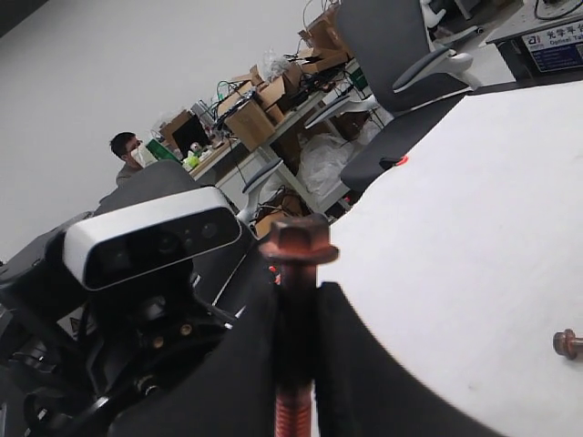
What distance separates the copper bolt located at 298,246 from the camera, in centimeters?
10.2 cm
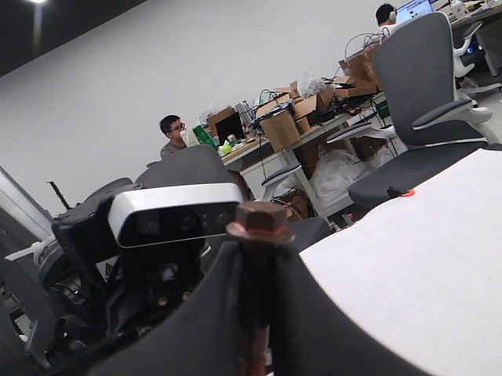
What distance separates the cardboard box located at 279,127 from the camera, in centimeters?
243.1 cm
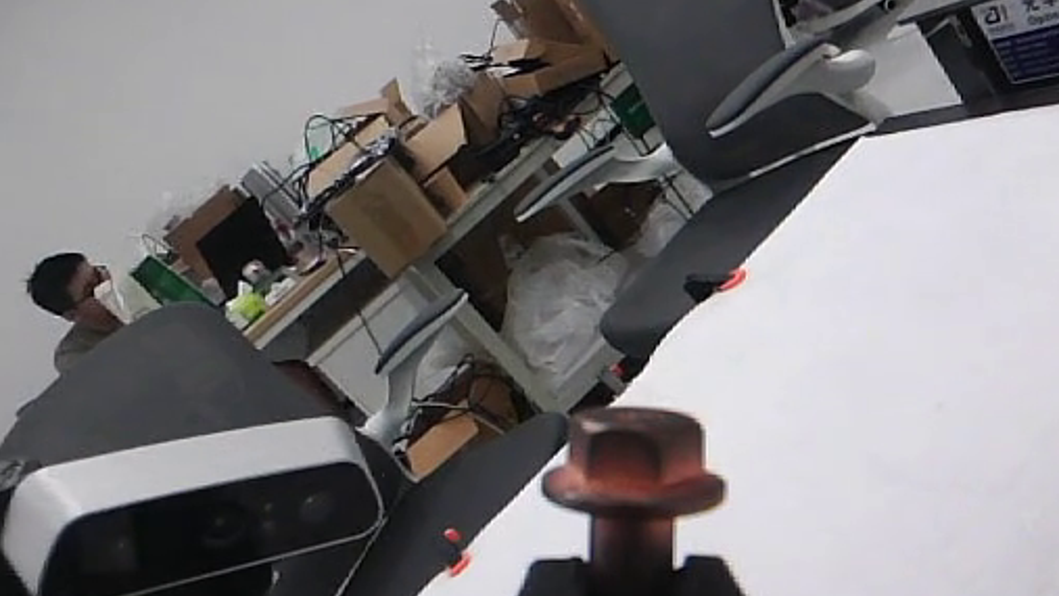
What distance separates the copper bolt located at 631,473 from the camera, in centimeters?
10.1 cm
